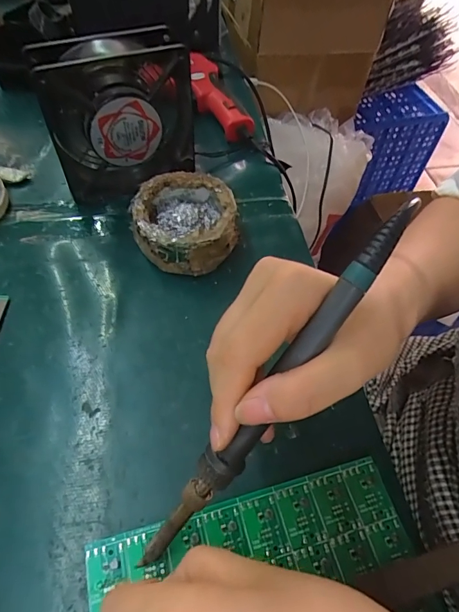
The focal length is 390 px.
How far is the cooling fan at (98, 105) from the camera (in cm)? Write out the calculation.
Edges: (82, 36), (109, 204)
Actual span across the line of sight ≈ 14.8 cm
Span in the image = sqrt((109 - 82)^2 + (204 - 36)^2) = 170 px
Depth = focal length * actual span / span in the image = 390 * 14.8 / 170 = 34.0 cm
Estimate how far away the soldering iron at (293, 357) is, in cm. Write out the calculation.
Edges: (420, 201), (140, 565)
Actual span across the line of sight ≈ 20.4 cm
Span in the image = sqrt((420 - 140)^2 + (565 - 201)^2) = 459 px
Depth = focal length * actual span / span in the image = 390 * 20.4 / 459 = 17.3 cm
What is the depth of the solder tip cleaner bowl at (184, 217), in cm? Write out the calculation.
Edges: (131, 223), (238, 223)
Actual span across the line of sight ≈ 9.0 cm
Span in the image = 238 - 131 = 107 px
Depth = focal length * actual span / span in the image = 390 * 9.0 / 107 = 32.8 cm
